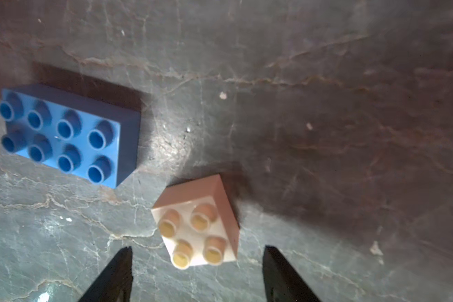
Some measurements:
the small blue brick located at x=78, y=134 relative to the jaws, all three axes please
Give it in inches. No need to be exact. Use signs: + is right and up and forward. -2, 2, 1
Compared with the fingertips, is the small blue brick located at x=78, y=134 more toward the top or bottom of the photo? top
